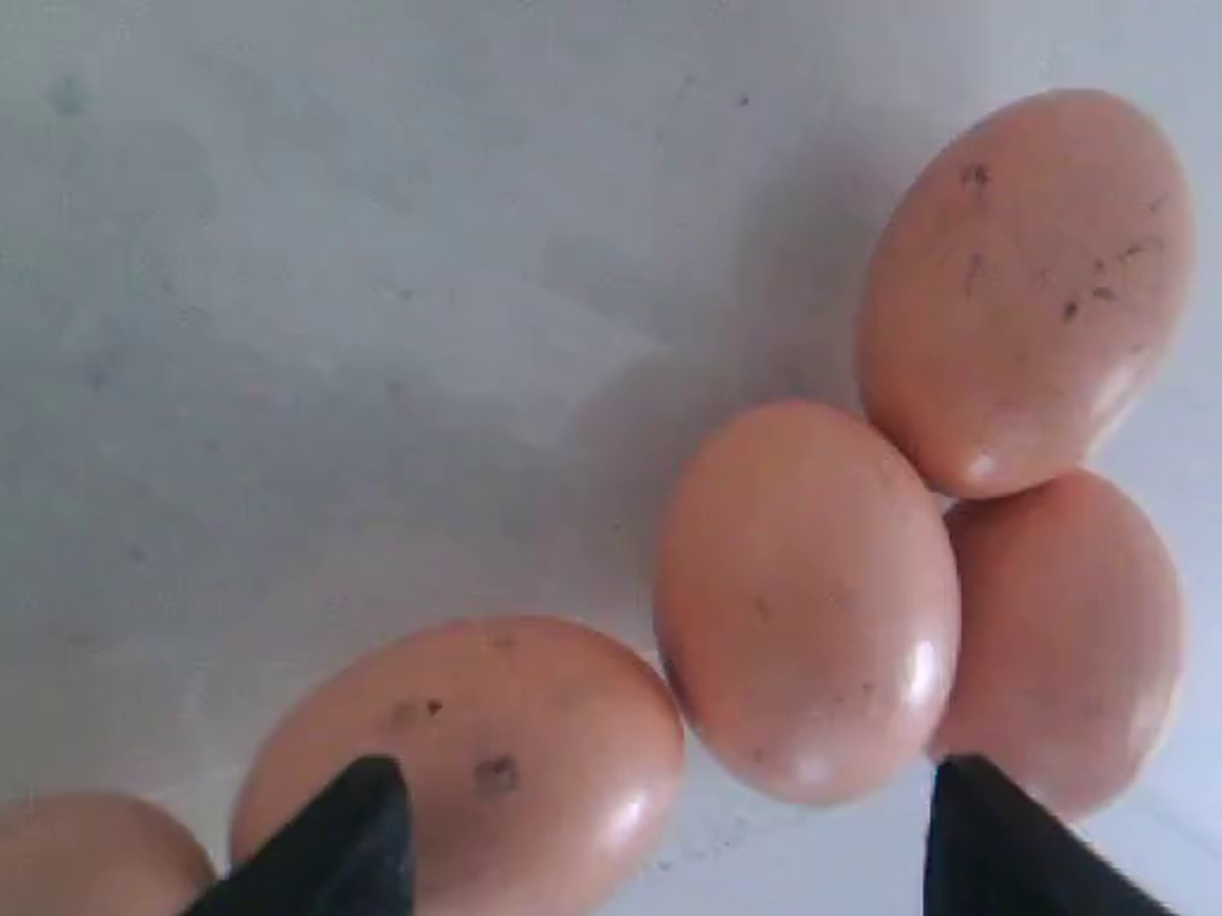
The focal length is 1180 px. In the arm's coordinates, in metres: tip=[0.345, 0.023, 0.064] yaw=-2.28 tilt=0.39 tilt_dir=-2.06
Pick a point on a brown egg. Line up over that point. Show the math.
Brown egg: pixel (1034, 264)
Spot straight below the gripper: (600, 731)
Offset right in the picture ≈ 0.057 m
Offset up in the picture ≈ 0.055 m
Picture right, in the arm's axes = (cos(yaw), sin(yaw)) = (cos(-2.28), sin(-2.28)) = (-0.651, -0.759)
Picture up, in the arm's axes = (-sin(yaw), cos(yaw)) = (0.759, -0.651)
Move = offset right * picture right + offset up * picture up = 0.057 * (-0.651, -0.759) + 0.055 * (0.759, -0.651) = (0.005, -0.079) m
New position = tip + move = (0.345, 0.023) + (0.005, -0.079) = (0.350, -0.056) m
Length of the move = sqrt(0.005^2 + (-0.079)^2) = 0.079 m
Lined up before moving (within 0.02 m)? 0.079 >= 0.02, so no
